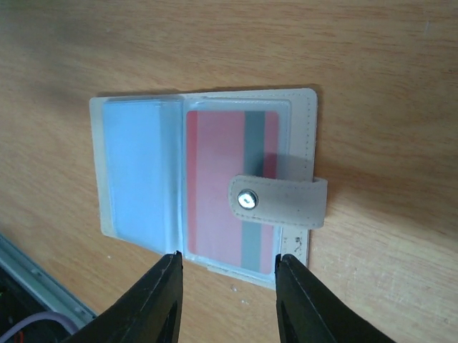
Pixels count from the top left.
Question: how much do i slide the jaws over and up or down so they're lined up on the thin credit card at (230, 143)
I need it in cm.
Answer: Right 0.0cm, up 2.0cm.

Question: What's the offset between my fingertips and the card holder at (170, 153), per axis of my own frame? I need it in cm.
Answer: Left 3.5cm, up 0.8cm, forward 8.3cm.

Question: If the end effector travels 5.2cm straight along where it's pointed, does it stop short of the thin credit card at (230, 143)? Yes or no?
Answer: Yes.

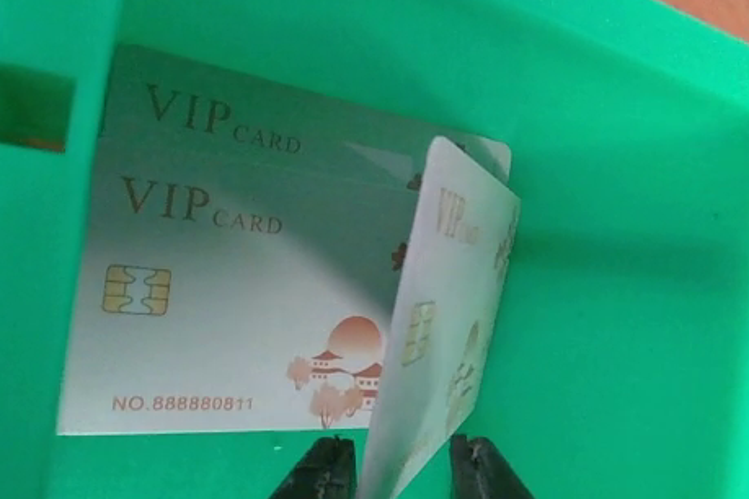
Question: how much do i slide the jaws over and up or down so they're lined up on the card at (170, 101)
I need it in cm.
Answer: Left 4.4cm, up 4.5cm.

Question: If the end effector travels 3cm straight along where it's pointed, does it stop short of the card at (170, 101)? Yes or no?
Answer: Yes.

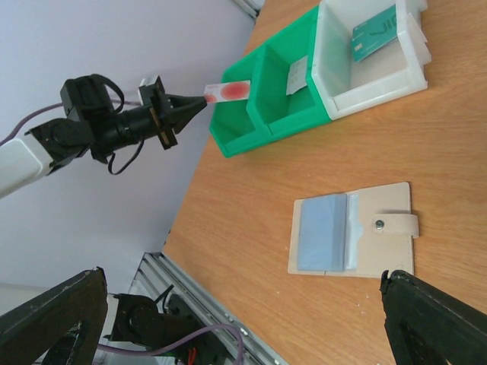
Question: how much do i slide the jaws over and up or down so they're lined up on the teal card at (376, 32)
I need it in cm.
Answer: Right 18.5cm, up 7.8cm.

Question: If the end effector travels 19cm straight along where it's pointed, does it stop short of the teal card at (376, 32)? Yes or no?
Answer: Yes.

